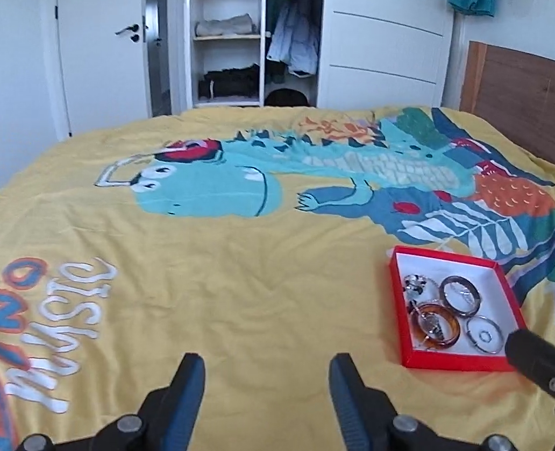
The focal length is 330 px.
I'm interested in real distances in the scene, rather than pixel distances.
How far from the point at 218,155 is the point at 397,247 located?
555 millimetres

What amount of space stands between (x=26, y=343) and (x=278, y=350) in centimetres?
34.5

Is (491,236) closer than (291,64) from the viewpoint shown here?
Yes

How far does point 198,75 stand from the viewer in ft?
5.58

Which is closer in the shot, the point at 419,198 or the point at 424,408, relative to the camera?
the point at 424,408

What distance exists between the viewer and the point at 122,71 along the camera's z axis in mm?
1707

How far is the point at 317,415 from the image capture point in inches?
11.84

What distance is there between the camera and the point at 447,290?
47.6 cm

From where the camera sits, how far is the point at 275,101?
2.02 m

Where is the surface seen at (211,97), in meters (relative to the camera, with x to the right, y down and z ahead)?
(-0.357, -0.722, 1.727)

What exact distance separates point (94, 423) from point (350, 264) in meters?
0.43

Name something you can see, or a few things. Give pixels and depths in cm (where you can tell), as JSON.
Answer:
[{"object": "yellow dinosaur bedspread", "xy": [219, 289], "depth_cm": 46.3}, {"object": "dark bangle", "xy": [461, 294]}, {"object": "silver ring bangle", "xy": [485, 335]}, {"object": "shallow red box", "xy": [401, 310], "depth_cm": 40.4}, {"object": "open wardrobe", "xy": [256, 9]}, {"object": "white door", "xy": [100, 30], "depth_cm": 158.8}]

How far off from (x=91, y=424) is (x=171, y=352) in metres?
0.13

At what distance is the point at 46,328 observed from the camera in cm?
36.0

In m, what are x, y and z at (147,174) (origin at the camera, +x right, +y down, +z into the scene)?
(-0.326, -0.137, 0.786)

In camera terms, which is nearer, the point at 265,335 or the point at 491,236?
the point at 265,335

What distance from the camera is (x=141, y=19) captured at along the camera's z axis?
4.948ft

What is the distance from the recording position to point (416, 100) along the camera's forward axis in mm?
1665
